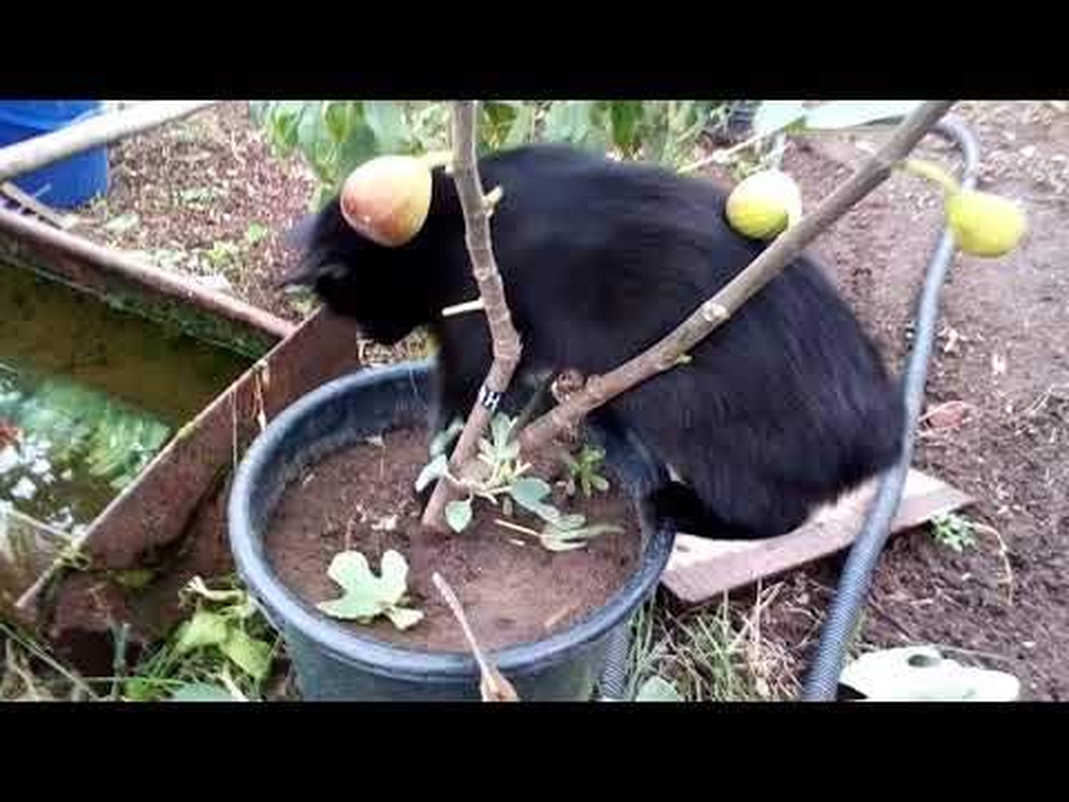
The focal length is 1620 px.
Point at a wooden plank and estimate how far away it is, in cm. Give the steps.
Position in the image: (800, 544)
Edges: (664, 584), (963, 493)
Apparent span = sqrt((963 - 664)^2 + (584 - 493)^2) = 313 px
Real span ≈ 27.1 cm
Distance from the camera = focal length * real span / apparent span = 1620 * 27.1 / 313 = 140.3 cm
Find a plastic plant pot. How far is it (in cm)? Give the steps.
Position in the image: (397, 664)
Edges: (232, 486), (611, 633)
Apparent span = sqrt((611 - 232)^2 + (633 - 486)^2) = 407 px
Real span ≈ 27.3 cm
Distance from the camera = focal length * real span / apparent span = 1620 * 27.3 / 407 = 108.7 cm
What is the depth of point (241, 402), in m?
1.30
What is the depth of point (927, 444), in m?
1.56
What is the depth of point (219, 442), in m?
1.29
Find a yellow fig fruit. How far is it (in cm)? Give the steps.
Position in the image: (388, 199)
Edges: (357, 230), (424, 159)
Apparent span = sqrt((424 - 357)^2 + (230 - 159)^2) = 98 px
Real span ≈ 4.9 cm
Distance from the camera = focal length * real span / apparent span = 1620 * 4.9 / 98 = 81.0 cm
